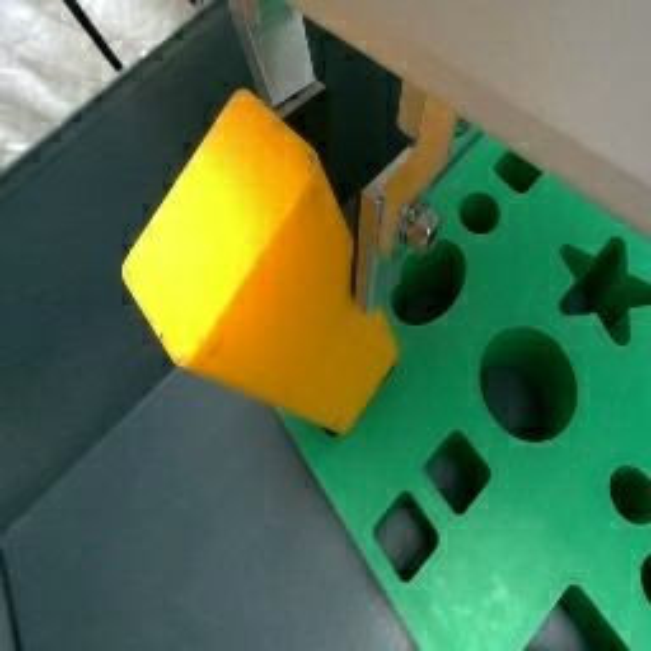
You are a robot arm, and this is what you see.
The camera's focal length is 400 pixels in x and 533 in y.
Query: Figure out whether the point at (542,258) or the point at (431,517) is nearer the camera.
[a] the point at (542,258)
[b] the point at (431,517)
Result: b
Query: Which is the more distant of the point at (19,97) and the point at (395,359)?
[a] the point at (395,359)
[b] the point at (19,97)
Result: b
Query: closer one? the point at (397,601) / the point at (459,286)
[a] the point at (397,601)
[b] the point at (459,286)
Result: a
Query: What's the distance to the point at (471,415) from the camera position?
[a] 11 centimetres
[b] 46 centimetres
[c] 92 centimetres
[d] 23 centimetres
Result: d
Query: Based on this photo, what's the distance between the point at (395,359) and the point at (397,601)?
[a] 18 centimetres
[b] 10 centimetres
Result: b
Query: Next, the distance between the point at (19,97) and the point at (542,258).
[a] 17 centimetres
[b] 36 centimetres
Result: b
